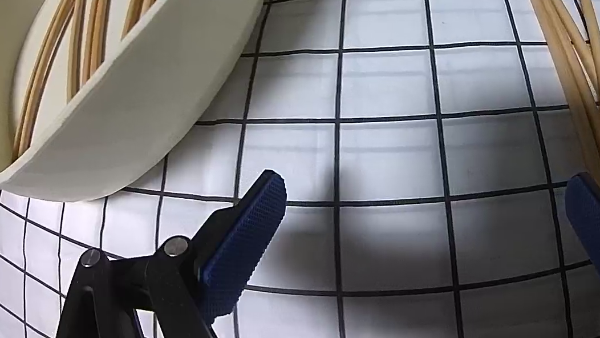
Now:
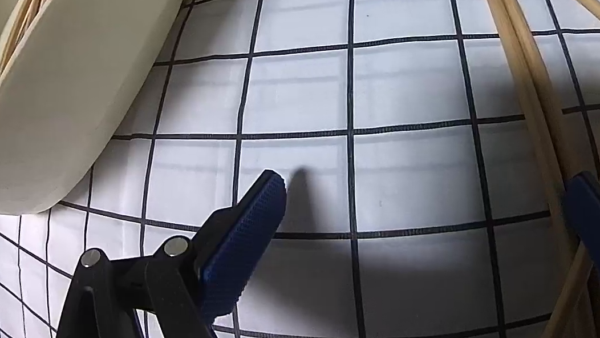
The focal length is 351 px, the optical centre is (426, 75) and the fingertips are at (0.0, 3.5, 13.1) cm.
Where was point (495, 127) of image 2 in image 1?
[550, 113]
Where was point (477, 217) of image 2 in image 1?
[540, 181]
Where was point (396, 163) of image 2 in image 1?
[475, 141]
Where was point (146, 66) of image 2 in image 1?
[236, 57]
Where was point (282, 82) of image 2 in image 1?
[373, 75]
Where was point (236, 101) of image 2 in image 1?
[332, 90]
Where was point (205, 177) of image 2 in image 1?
[305, 156]
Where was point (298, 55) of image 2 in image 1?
[386, 53]
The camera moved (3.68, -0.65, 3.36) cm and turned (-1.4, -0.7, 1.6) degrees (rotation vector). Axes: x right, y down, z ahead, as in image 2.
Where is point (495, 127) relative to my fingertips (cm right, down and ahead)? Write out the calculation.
Same point in image 1: (550, 113)
Lens distortion: too large to triangulate
Depth ≈ 13.1 cm
Right of the camera = (x − centre x) × depth ÷ focal length = (495 − 426) × 13.1 ÷ 351 = 2.6 cm
Down from the camera = (y − centre y) × depth ÷ focal length = (127 − 75) × 13.1 ÷ 351 = 1.9 cm
From the fingertips = (right, down, depth) − fingertips = (2.6, 1.9, 13.1) − (0.0, 3.5, 13.1) = (2.6, -1.6, 0.0) cm
Would closing now pinch that exact spot? maybe
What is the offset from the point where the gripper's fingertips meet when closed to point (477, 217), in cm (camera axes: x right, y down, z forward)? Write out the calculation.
Same point in image 1: (540, 181)
Lens distortion: too large to triangulate
Depth ≈ 11.5 cm
Right of the camera ≈ 1.8 cm
Down from the camera ≈ 5.0 cm
From the fingertips = (right, down, depth) − fingertips = (1.8, 5.0, 11.5) − (0.0, 3.5, 13.1) = (1.8, 1.5, -1.6) cm
Would closing now pinch that exact spot? yes
